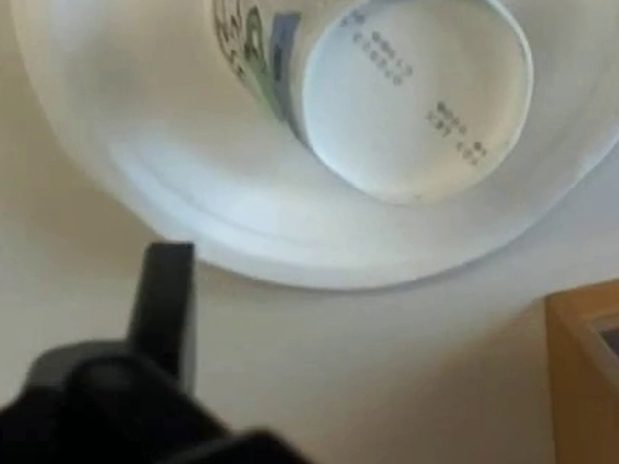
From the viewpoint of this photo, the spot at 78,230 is 38.8 cm away.
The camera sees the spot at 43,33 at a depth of 34.3 cm.
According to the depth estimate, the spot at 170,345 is 12.9 cm from the camera.
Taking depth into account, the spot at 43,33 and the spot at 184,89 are 5.3 cm apart.
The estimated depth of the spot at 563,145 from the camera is 38.0 cm.
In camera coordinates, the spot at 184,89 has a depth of 36.8 cm.
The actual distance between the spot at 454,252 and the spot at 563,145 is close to 5.4 cm.
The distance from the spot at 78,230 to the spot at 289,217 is 7.9 cm.
